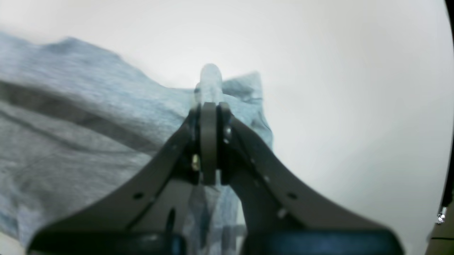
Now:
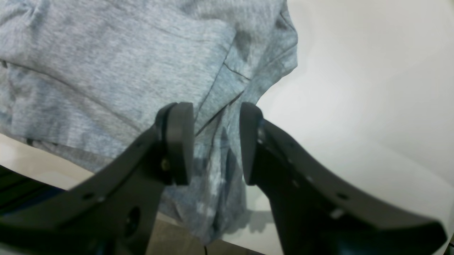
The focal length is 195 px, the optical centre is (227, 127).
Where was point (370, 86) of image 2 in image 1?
[332, 164]
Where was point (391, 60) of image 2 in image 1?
[344, 143]
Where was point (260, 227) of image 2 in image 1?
out of view
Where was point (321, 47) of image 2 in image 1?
[291, 136]
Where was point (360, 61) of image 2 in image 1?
[321, 145]
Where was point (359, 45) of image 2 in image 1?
[319, 132]
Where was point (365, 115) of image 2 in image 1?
[331, 187]
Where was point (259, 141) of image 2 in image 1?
on the gripper
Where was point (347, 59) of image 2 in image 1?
[312, 144]
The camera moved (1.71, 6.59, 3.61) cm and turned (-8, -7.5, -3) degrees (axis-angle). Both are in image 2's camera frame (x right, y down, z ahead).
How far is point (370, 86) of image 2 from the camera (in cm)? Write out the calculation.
In image 1: (332, 164)
Lens distortion: small
Corrected for the turn = (332, 164) rotated by (8, 7.5, 3) degrees = (364, 145)
Shift in y = 145 − 86 = 59 px
Pixels from centre = 145 − 127 = 18 px
Depth = (focal length × move down − pixels from centre × move ahead) ÷ shift = (195 × 6.59 − 18 × 3.61) ÷ 59 = (1285.05 − 64.98) ÷ 59 = 1220.07 ÷ 59 = 20.7 cm
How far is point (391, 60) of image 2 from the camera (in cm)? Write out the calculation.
In image 1: (344, 143)
Lens distortion: small
Corrected for the turn = (344, 143) rotated by (8, 7.5, 3) degrees = (381, 123)
Shift in y = 123 − 60 = 63 px
Pixels from centre = 123 − 127 = -4 px
Depth = (focal length × move down − pixels from centre × move ahead) ÷ shift = (195 × 6.59 − (-4) × 3.61) ÷ 63 = (1285.05 − (-14.44)) ÷ 63 = 1299.49 ÷ 63 = 20.6 cm
